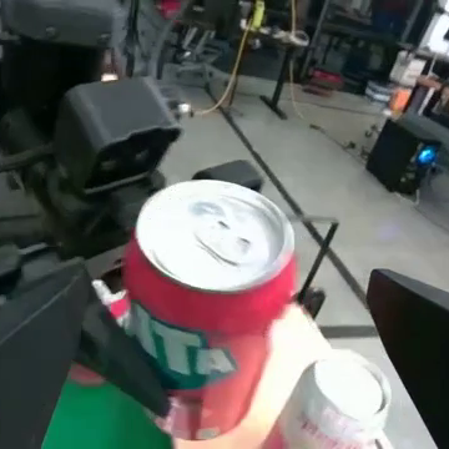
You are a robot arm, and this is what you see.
(1) From the viewpoint of someone standing in front of the camera but facing toward the lens, on which side, right or left, does the pink-and-white can at pixel (x=332, y=418) sit relative to the red can at pixel (x=210, y=251)?
Solution: left
(2) If the red can at pixel (x=210, y=251) and the green felt swapped places, would the red can at pixel (x=210, y=251) look bigger to the camera afterward?
Solution: no
(3) Someone says the green felt is farther from the camera than the pink-and-white can at pixel (x=332, y=418). Are they right?
Solution: yes
(4) If the green felt and the pink-and-white can at pixel (x=332, y=418) were packed in a box in reverse order from how the photo shows them, which side would the pink-and-white can at pixel (x=332, y=418) be on, left or right?
Solution: left
(5) Tapping the green felt on its left edge sends it which way, toward the centre or away from the centre of the image?
Solution: toward the centre
(6) Suppose a lens blur is added that grows stronger with distance from the camera. Which of the red can at pixel (x=210, y=251) or the pink-and-white can at pixel (x=332, y=418) would be more blurred?
Solution: the pink-and-white can
